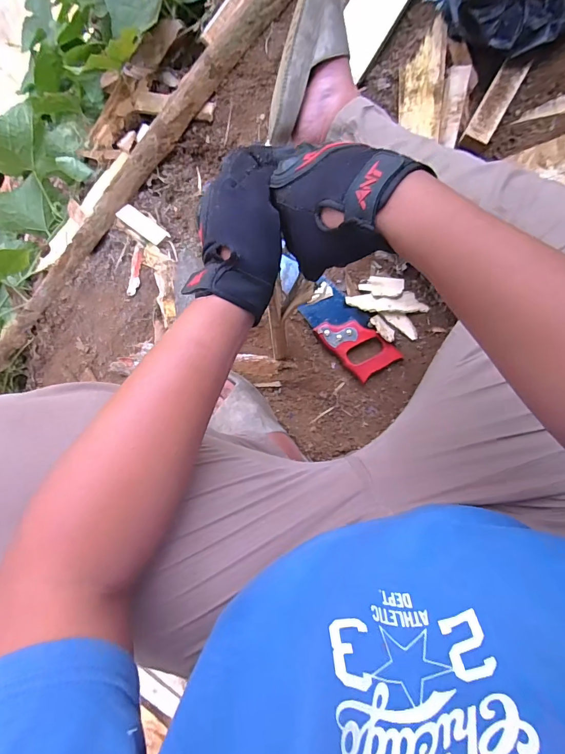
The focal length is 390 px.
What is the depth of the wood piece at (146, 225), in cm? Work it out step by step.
Edge pixels: (121, 208), (163, 241)
Real size ≈ 11.0 cm
Size in pixels = √((163 - 121)² + (241 - 208)²) = 53 px
Distance = focal length · real size / size in pixels = 390 · 11.0 / 53 = 80.9 cm
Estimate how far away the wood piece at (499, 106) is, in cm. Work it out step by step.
Edge pixels: (519, 63), (470, 151)
Real size ≈ 17.1 cm
Size in pixels = √((519 - 470)² + (151 - 63)²) = 101 px
Distance = focal length · real size / size in pixels = 390 · 17.1 / 101 = 66.0 cm
